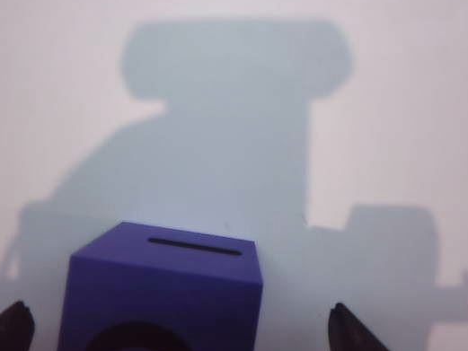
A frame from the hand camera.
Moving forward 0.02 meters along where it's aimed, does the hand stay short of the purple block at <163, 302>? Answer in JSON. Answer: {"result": false}
